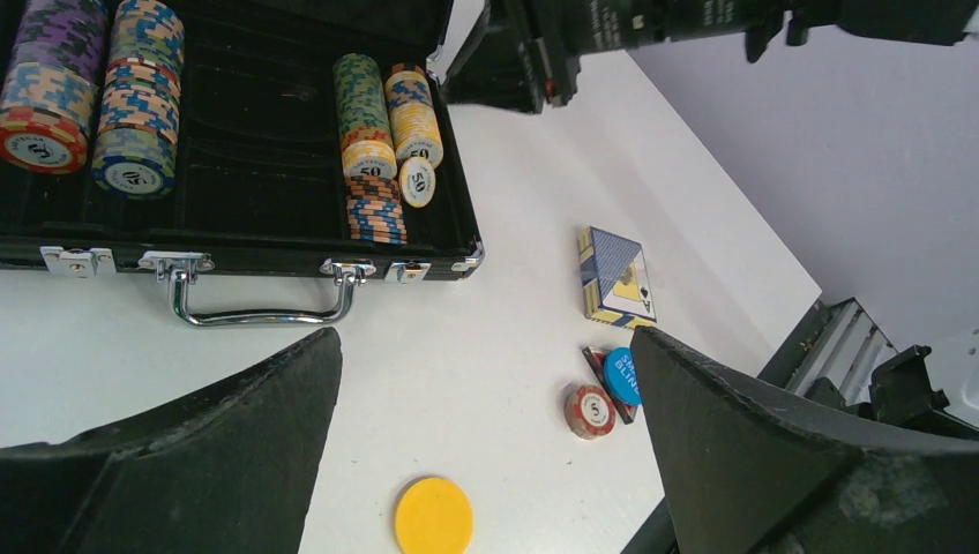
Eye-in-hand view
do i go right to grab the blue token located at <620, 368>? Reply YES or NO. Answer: YES
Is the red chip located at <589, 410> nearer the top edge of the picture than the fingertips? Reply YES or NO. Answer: NO
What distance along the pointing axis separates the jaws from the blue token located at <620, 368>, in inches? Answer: 4.9 in
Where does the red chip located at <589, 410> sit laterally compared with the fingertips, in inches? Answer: 3.0 in right
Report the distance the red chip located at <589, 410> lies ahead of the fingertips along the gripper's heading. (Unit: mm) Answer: 82 mm
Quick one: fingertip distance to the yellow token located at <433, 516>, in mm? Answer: 199 mm
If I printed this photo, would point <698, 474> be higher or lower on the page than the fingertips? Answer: lower
